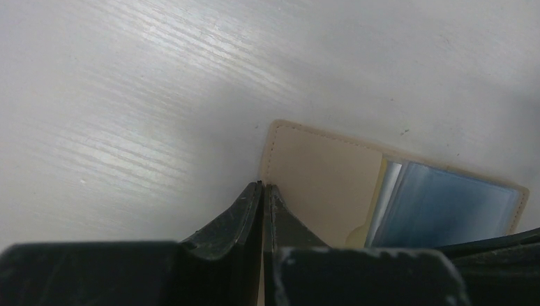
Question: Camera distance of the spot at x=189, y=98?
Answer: 14.2 centimetres

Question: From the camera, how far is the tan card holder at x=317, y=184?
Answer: 15.4 centimetres

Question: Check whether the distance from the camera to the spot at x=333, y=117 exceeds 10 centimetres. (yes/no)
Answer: yes

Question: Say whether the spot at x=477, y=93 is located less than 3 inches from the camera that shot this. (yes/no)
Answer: no

